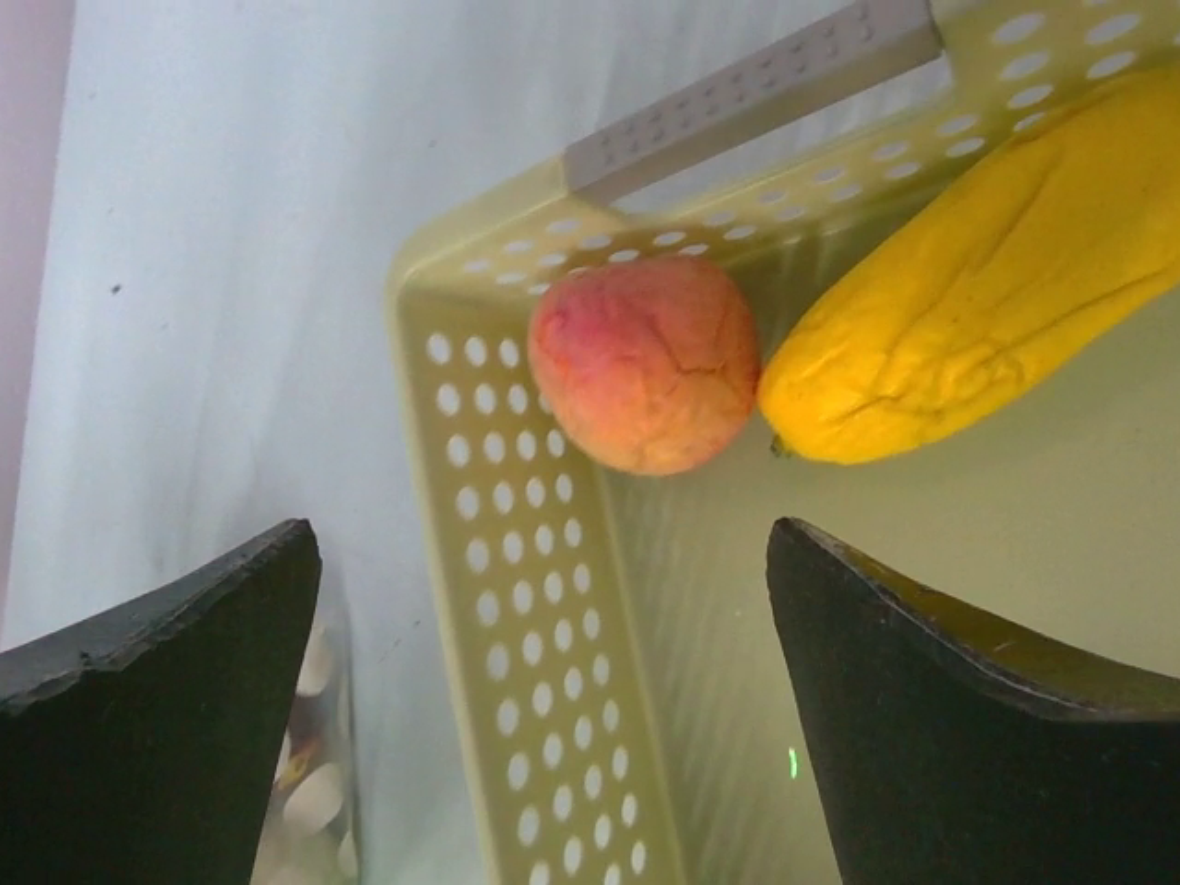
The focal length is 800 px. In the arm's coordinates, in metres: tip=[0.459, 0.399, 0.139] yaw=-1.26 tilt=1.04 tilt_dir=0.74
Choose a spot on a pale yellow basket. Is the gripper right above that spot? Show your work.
Pale yellow basket: pixel (1110, 515)
Where the gripper would land: (762, 506)
Gap right in the image ≈ 0.088 m
Gap up in the image ≈ 0.001 m
Image right, in the arm's axes = (cos(yaw), sin(yaw)) = (cos(-1.26), sin(-1.26)) = (0.306, -0.952)
Image up, in the arm's axes = (-sin(yaw), cos(yaw)) = (0.952, 0.306)
Move = gap right · image right + gap up · image up = 0.088 · (0.306, -0.952) + 0.001 · (0.952, 0.306) = (0.028, -0.083) m
Goal = tip + move = (0.459, 0.399) + (0.028, -0.083) = (0.487, 0.316) m
Length of the move = √(0.028² + (-0.083)²) = 0.088 m
Lined up (within 0.02 m)? 0.088 ≥ 0.02, so no
